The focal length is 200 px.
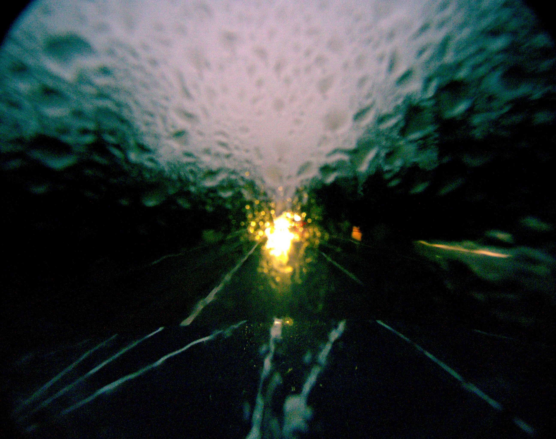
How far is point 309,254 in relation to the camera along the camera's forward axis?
9.19 meters

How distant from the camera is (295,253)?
367 inches

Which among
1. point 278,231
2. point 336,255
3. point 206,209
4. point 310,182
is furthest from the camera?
point 310,182

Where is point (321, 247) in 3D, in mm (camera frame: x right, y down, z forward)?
(2489, 1495, 11492)

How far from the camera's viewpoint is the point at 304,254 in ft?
30.6

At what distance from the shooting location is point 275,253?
32.9 ft

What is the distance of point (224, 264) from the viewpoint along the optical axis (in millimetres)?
7870

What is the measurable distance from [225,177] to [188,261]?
51.6 m

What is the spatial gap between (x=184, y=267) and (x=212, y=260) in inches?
49.2

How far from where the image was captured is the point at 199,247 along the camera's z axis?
45.9 feet

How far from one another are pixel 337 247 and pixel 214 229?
19.5 m

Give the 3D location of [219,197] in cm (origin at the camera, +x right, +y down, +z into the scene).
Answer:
(-866, -351, 2845)

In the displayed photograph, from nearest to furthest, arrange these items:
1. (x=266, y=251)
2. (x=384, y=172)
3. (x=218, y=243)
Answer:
(x=266, y=251), (x=218, y=243), (x=384, y=172)

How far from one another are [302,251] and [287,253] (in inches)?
44.7

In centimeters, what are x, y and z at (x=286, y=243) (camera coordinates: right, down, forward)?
(53, 151, 1331)

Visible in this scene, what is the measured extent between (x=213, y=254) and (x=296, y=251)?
14.9ft

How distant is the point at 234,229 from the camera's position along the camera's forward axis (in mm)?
35726

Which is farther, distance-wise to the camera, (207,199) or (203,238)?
(207,199)

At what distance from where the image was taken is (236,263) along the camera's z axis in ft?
26.4

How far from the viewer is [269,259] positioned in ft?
27.4

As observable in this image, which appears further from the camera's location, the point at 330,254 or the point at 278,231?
the point at 278,231

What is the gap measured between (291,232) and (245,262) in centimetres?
1777

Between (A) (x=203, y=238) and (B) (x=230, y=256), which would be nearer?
(B) (x=230, y=256)
